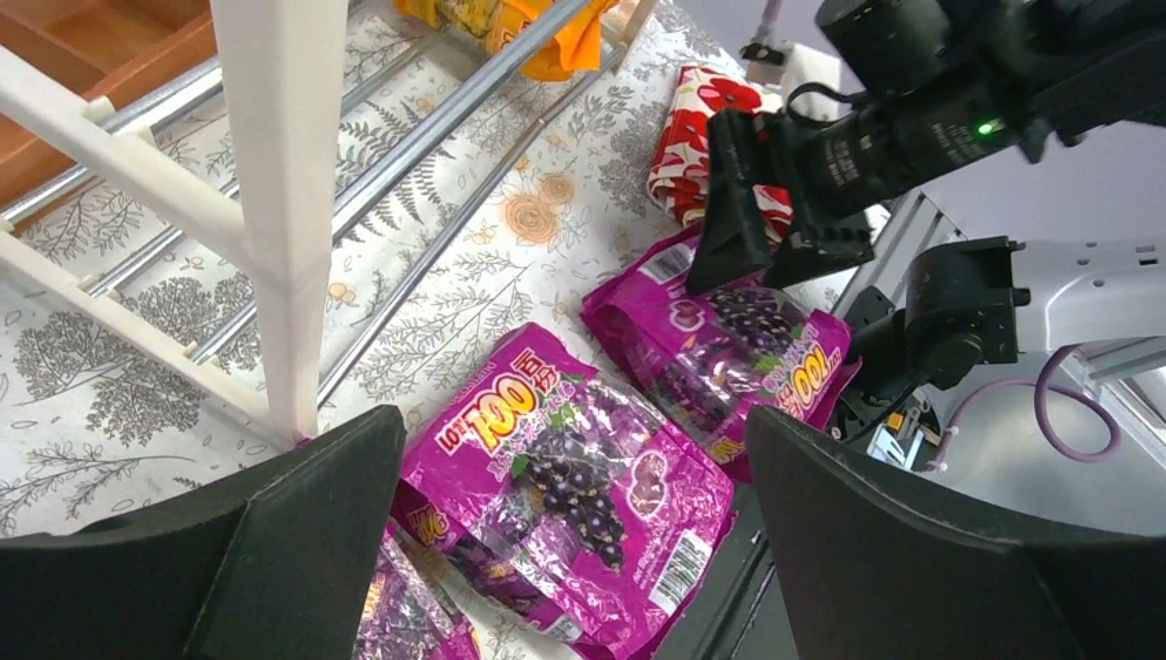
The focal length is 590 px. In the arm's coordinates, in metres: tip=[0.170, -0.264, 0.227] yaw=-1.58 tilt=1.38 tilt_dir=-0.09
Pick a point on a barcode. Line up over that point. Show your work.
Barcode: at (674, 587)
Going straight down, the gripper lands at: (450, 519)
Offset right in the picture ≈ 0.119 m
Offset up in the picture ≈ -0.025 m
Picture right, in the arm's axes = (cos(yaw), sin(yaw)) = (cos(-1.58), sin(-1.58)) = (-0.009, -1.000)
Picture up, in the arm's axes = (-sin(yaw), cos(yaw)) = (1.000, -0.009)
Move = offset right × picture right + offset up × picture up = 0.119 × (-0.009, -1.000) + (-0.025) × (1.000, -0.009) = (-0.026, -0.119) m
Target = tip + move = (0.170, -0.264) + (-0.026, -0.119) = (0.144, -0.383) m
Distance to move = √((-0.026)² + (-0.119)²) = 0.122 m
Lined up before moving (within 0.02 m)? 0.122 ≥ 0.02, so no
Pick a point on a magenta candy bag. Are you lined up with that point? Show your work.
Magenta candy bag: at (564, 495)
Going straight down, the gripper lands at: (450, 519)
Offset right in the picture ≈ 0.058 m
Offset up in the picture ≈ 0.018 m
Picture right, in the arm's axes = (cos(yaw), sin(yaw)) = (cos(-1.58), sin(-1.58)) = (-0.009, -1.000)
Picture up, in the arm's axes = (-sin(yaw), cos(yaw)) = (1.000, -0.009)
Move = offset right × picture right + offset up × picture up = 0.058 × (-0.009, -1.000) + 0.018 × (1.000, -0.009) = (0.017, -0.058) m
Target = tip + move = (0.170, -0.264) + (0.017, -0.058) = (0.187, -0.322) m
Distance to move = √(0.017² + (-0.058)²) = 0.060 m
Lined up (within 0.02 m)? 0.060 ≥ 0.02, so no
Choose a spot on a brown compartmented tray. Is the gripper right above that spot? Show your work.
Brown compartmented tray: at (110, 47)
Going straight down, the gripper lands at: (450, 519)
Offset right in the picture ≈ -0.233 m
Offset up in the picture ≈ 0.277 m
Picture right, in the arm's axes = (cos(yaw), sin(yaw)) = (cos(-1.58), sin(-1.58)) = (-0.009, -1.000)
Picture up, in the arm's axes = (-sin(yaw), cos(yaw)) = (1.000, -0.009)
Move = offset right × picture right + offset up × picture up = -0.233 × (-0.009, -1.000) + 0.277 × (1.000, -0.009) = (0.279, 0.231) m
Target = tip + move = (0.170, -0.264) + (0.279, 0.231) = (0.449, -0.033) m
Distance to move = √(0.279² + 0.231²) = 0.362 m
Lined up (within 0.02 m)? 0.362 ≥ 0.02, so no
